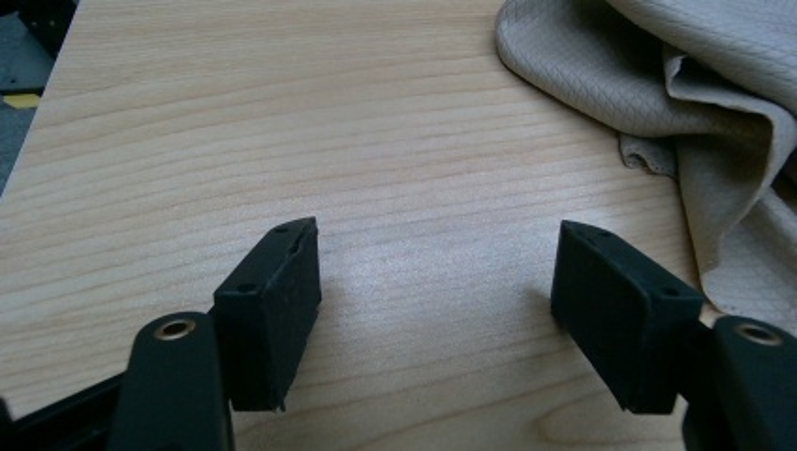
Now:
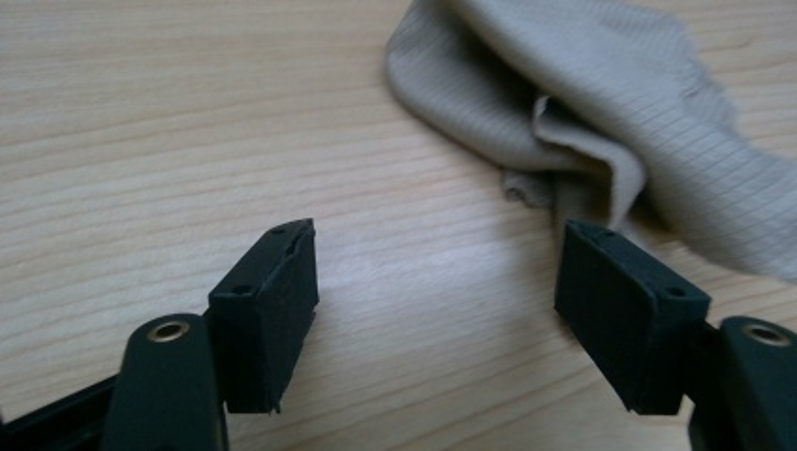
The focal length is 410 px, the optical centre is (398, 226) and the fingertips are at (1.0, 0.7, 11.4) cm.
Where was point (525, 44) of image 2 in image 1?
[658, 3]
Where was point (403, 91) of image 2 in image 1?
[513, 58]
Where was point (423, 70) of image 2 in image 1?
[536, 37]
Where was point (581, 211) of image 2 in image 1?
[717, 175]
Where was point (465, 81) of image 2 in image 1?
[580, 48]
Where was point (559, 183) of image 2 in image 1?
[682, 150]
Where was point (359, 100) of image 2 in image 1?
[466, 68]
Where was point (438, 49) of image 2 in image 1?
[551, 16]
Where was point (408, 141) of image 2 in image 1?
[518, 108]
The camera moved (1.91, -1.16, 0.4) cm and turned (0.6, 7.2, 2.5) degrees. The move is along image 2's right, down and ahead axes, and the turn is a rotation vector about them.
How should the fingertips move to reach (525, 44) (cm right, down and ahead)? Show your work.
Match in image 1: (658, 3)
Lens distortion: small
Corrected for the turn = (658, 3) rotated by (-0.6, -7.2, -2.5) degrees = (581, 14)
Disparity in x = 581 − 525 = 56 px
Pixels from centre = 581 − 398 = 183 px
Depth = (focal length × move right − pixels from centre × move ahead) ÷ disparity = (410 × 1.91 − 183 × 0.4) ÷ 56 = (783.1 − 73.2) ÷ 56 = 709.9 ÷ 56 = 12.7 cm
Right of the camera = (x − centre x) × depth ÷ focal length = (525 − 398) × 12.7 ÷ 410 = 3.9 cm
Down from the camera = (y − centre y) × depth ÷ focal length = (44 − 226) × 12.7 ÷ 410 = -5.6 cm
From the fingertips = (right, down, depth) − fingertips = (3.9, -5.6, 12.7) − (1.0, 0.7, 11.4) = (2.9, -6.3, 1.3) cm
Between the fingers? no
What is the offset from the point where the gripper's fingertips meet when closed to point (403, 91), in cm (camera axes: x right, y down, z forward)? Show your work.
Match in image 1: (513, 58)
Lens distortion: small
Corrected for the turn = (513, 58) rotated by (-0.6, -7.2, -2.5) degrees = (452, 64)
Disparity in x = 452 − 403 = 49 px
Pixels from centre = 452 − 398 = 54 px
Depth = (focal length × move right − pixels from centre × move ahead) ÷ disparity = (410 × 1.91 − 54 × 0.4) ÷ 49 = (783.1 − 21.6) ÷ 49 = 761.5 ÷ 49 = 15.5 cm
Right of the camera = (x − centre x) × depth ÷ focal length = (403 − 398) × 15.5 ÷ 410 = 0.2 cm
Down from the camera = (y − centre y) × depth ÷ focal length = (91 − 226) × 15.5 ÷ 410 = -5.1 cm
From the fingertips = (right, down, depth) − fingertips = (0.2, -5.1, 15.5) − (1.0, 0.7, 11.4) = (-0.8, -5.8, 4.1) cm
Between the fingers? no
